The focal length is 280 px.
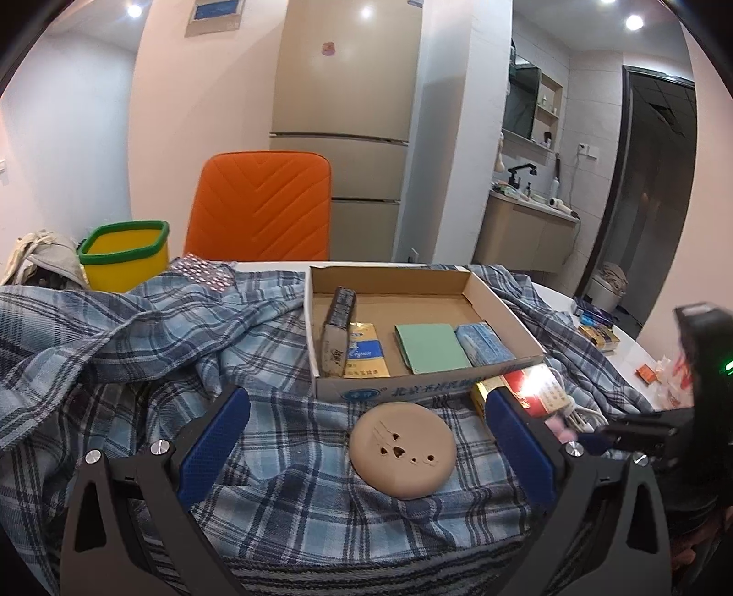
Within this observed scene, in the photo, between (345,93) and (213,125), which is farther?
(213,125)

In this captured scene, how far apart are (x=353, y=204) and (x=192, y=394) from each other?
0.966m

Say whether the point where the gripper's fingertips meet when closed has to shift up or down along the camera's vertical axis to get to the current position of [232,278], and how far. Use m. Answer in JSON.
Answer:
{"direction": "up", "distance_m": 0.074}

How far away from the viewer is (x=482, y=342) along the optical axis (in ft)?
0.944

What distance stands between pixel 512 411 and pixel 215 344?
0.242 meters

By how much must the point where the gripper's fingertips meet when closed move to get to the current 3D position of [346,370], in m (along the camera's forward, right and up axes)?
(0.106, -0.016, -0.020)

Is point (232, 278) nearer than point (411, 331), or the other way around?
point (411, 331)

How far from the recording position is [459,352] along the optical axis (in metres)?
0.292

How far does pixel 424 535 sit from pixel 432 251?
1324mm

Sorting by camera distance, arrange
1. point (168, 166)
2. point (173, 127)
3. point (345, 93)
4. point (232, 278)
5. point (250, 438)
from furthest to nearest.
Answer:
point (168, 166) > point (173, 127) > point (345, 93) > point (232, 278) > point (250, 438)

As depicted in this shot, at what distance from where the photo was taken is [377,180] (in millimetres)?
1005

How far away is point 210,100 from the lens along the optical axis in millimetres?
1000

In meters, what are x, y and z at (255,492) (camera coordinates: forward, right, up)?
(0.137, -0.068, -0.116)

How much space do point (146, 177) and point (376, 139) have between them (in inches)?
50.97

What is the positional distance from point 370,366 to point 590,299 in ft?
8.075

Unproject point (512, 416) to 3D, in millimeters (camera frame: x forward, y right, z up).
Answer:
(83, 51, -38)

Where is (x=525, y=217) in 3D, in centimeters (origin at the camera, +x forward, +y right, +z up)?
(130.0, 87.0, 47.8)

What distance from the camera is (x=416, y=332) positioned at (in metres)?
0.310

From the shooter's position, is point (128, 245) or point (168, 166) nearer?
point (128, 245)

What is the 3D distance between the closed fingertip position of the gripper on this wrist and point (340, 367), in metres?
0.095

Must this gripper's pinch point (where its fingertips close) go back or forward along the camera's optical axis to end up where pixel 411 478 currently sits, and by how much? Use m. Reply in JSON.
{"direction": "forward", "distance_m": 0.031}

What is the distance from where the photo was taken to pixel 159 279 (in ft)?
0.938

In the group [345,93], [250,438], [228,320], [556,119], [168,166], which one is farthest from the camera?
[556,119]

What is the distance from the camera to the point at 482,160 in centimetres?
110.7

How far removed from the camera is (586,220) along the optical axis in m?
1.456

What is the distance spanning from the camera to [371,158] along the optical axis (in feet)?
3.129

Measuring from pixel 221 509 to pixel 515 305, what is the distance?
1.347 feet
